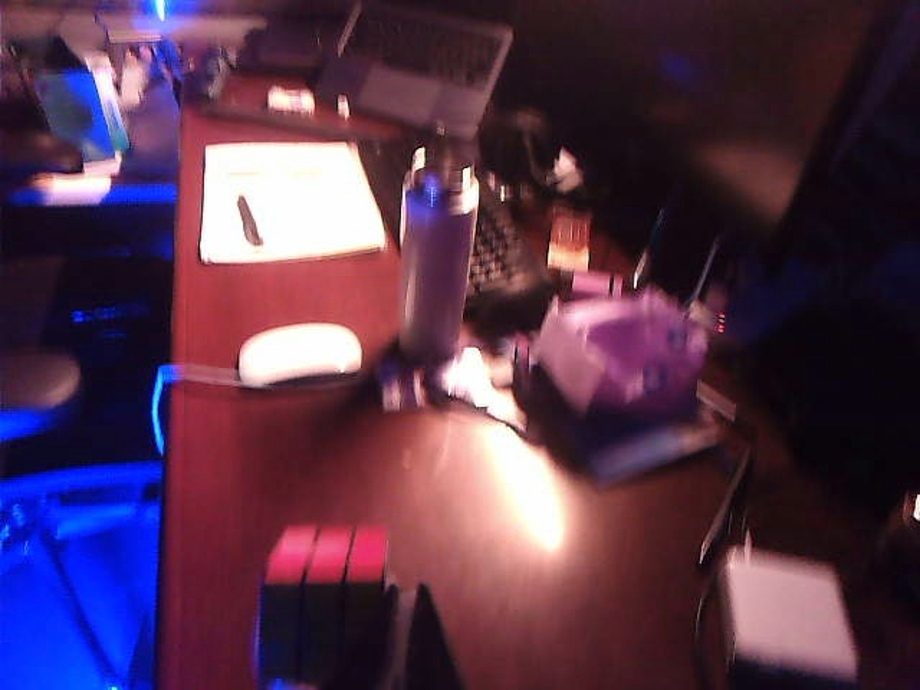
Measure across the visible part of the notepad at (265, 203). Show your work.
Real span ≈ 22.3 cm
Opposite edges: (201, 203), (375, 203)
Span in pixels = 375 - 201 = 174 px
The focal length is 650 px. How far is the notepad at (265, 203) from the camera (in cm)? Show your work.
Distance from the camera = focal length · real span / span in pixels = 650 · 22.3 / 174 = 83.3 cm
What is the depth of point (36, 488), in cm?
80.1
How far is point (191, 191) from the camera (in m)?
0.88
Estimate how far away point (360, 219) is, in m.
0.86
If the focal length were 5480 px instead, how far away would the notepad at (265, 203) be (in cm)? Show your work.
Distance from the camera = focal length · real span / span in pixels = 5480 · 22.3 / 174 = 702.3 cm
